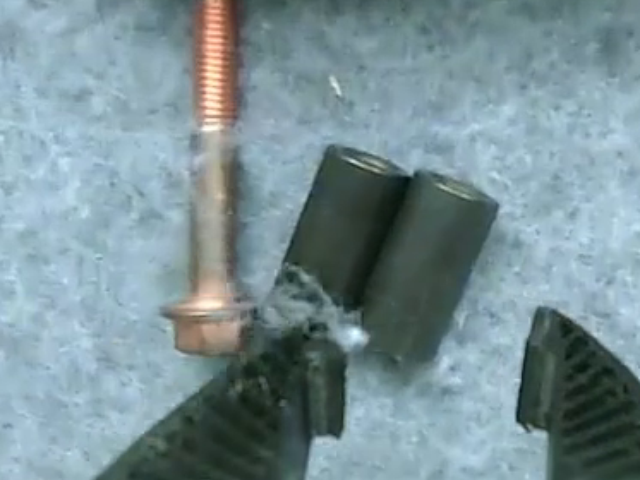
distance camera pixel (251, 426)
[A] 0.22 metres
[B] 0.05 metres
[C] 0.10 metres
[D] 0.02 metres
C
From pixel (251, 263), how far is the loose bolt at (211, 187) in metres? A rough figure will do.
0.02 metres
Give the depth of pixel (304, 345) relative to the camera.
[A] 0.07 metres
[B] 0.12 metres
B
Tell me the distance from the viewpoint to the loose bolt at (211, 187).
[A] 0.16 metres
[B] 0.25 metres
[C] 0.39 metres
A
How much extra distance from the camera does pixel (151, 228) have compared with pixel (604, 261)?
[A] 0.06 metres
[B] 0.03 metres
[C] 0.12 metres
B
